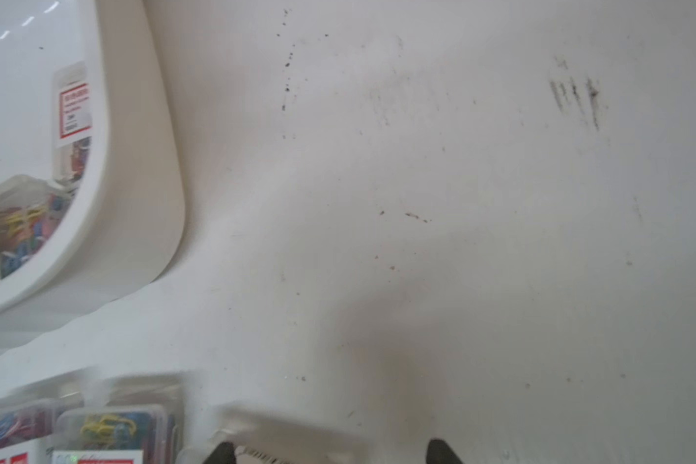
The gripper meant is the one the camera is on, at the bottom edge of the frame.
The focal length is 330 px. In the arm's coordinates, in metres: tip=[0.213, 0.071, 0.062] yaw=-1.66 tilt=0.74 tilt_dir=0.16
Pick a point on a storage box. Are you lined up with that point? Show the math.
Storage box: at (135, 191)
Spot straight below the gripper: (356, 429)
Gap right in the picture ≈ -0.086 m
Gap up in the picture ≈ 0.091 m
Picture right, in the arm's axes = (cos(yaw), sin(yaw)) = (cos(-1.66), sin(-1.66)) = (-0.089, -0.996)
Picture up, in the arm's axes = (-sin(yaw), cos(yaw)) = (0.996, -0.089)
Move = gap right × picture right + gap up × picture up = -0.086 × (-0.089, -0.996) + 0.091 × (0.996, -0.089) = (0.098, 0.078) m
Target = tip + move = (0.213, 0.071) + (0.098, 0.078) = (0.311, 0.149) m
Length of the move = √(0.098² + 0.078²) = 0.125 m
Lined up (within 0.02 m)? 0.125 ≥ 0.02, so no
